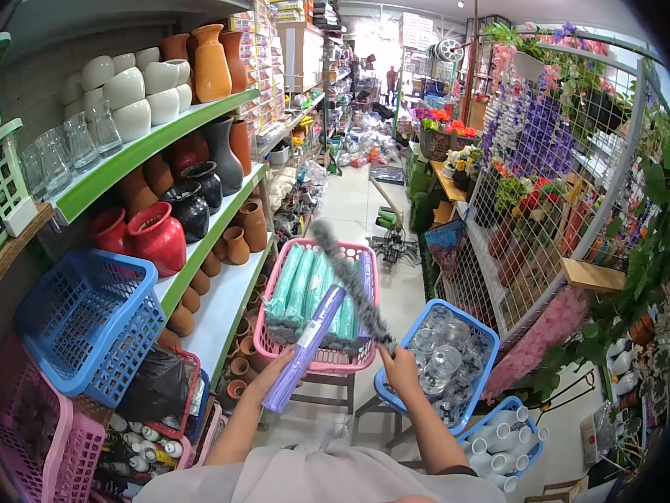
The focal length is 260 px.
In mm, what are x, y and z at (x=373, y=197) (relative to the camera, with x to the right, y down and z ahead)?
(440, -603, 2833)

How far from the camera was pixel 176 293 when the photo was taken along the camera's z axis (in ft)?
1.793

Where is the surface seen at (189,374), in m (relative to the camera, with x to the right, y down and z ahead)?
(-0.423, 0.369, 0.609)

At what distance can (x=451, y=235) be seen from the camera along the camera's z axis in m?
1.441

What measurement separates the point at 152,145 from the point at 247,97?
503mm

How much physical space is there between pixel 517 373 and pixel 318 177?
2.140m

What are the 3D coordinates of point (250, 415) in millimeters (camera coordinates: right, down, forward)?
(-156, 317, 402)

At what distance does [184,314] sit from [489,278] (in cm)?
131.9

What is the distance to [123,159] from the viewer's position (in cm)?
31.6

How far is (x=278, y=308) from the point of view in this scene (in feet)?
2.266

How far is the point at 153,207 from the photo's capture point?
0.524m

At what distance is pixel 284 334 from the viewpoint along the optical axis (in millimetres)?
710

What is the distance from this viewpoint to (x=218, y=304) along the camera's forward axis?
3.219 ft

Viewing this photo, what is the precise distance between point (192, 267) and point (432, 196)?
94.26 inches

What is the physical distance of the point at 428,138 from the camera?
1918 mm

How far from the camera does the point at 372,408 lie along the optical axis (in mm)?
1081

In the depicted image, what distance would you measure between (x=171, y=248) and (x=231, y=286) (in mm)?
573

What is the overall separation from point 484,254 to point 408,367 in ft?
3.190
